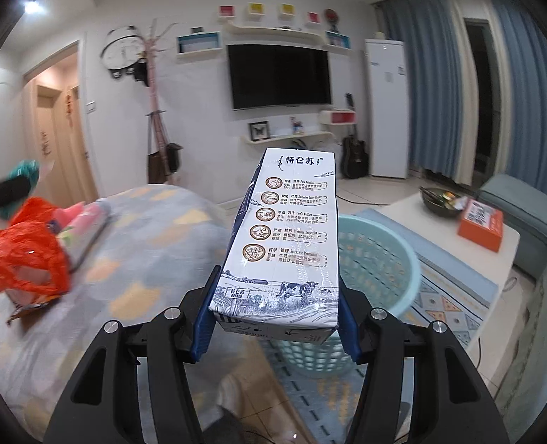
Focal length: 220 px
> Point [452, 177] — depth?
180.2cm
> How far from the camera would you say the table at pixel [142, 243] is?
23.9cm
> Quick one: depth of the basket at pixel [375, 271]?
36.8cm
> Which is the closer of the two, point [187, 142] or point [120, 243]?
Point [120, 243]
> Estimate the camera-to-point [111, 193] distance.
148.3cm
